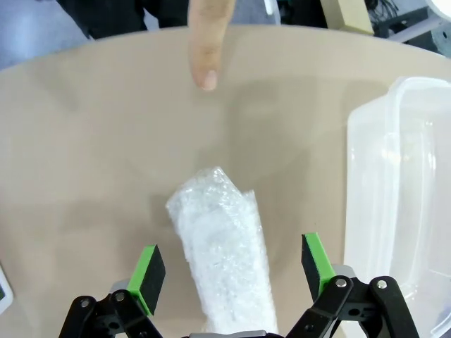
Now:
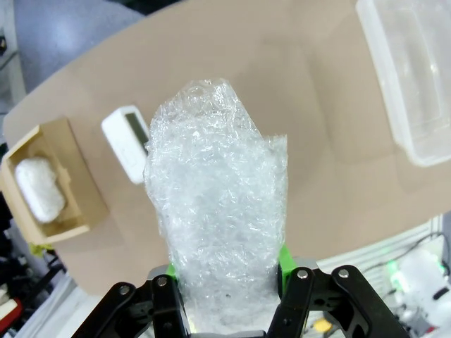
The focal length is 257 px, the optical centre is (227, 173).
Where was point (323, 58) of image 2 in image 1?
[265, 206]
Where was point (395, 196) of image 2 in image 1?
out of view
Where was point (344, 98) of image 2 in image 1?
[281, 272]
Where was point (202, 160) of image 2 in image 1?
moved
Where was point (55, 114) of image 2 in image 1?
out of view
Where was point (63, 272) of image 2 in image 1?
out of view
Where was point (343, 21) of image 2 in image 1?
[318, 143]
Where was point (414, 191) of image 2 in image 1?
out of view
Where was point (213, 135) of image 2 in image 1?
moved
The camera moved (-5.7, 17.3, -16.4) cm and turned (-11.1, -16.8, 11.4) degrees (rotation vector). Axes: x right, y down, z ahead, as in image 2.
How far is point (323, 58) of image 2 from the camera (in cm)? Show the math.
Match in image 1: (265, 206)
Lens distortion: too large to triangulate
Estimated depth ≈ 40.1 cm
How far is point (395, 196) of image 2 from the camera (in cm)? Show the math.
Match in image 1: out of view, so can't triangulate
Estimated depth ≈ 45.8 cm
